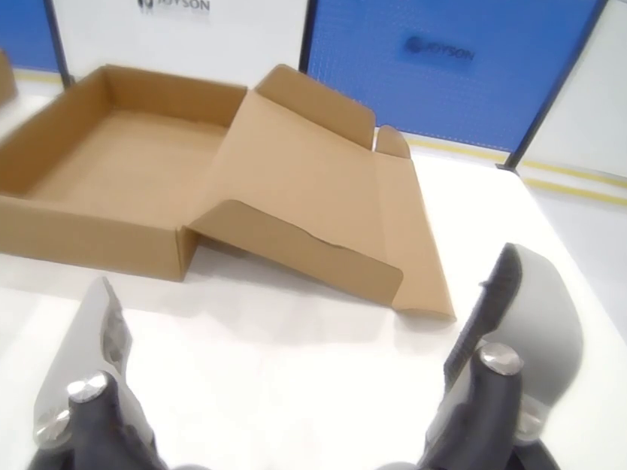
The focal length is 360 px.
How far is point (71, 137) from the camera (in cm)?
45.1
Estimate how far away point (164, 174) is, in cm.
44.9
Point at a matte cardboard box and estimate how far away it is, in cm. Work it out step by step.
Pixel: (134, 165)
Endpoints: (3, 141), (421, 199)
Apparent size = sqrt((421 - 3)**2 + (199 - 141)**2) = 422 px
Actual size ~ 48.8 cm
Depth = focal length * actual size / apparent size = 360 * 48.8 / 422 = 41.6 cm
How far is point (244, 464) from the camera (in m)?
0.241
